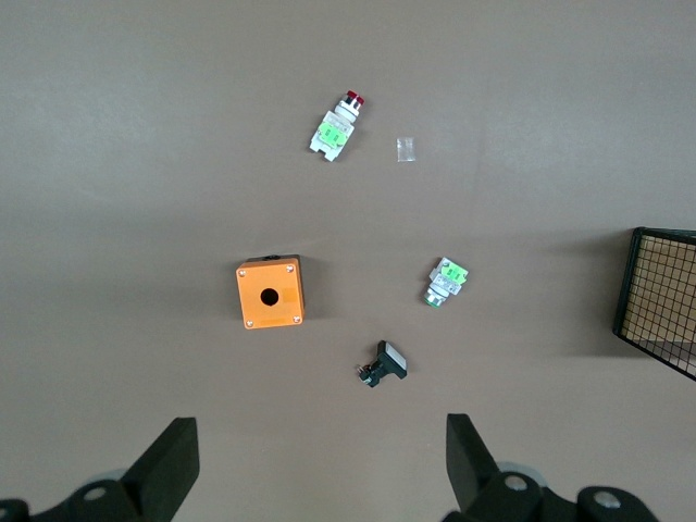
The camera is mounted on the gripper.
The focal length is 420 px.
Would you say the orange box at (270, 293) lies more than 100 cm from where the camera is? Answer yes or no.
No
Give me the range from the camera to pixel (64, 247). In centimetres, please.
Approximately 54.8 cm
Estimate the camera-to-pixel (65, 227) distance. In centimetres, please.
Approximately 54.2 cm
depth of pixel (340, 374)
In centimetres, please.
Approximately 60.5 cm
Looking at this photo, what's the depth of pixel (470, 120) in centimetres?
Approximately 53.4 cm
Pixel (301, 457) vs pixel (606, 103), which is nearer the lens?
Pixel (606, 103)
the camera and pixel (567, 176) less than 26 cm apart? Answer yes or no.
No
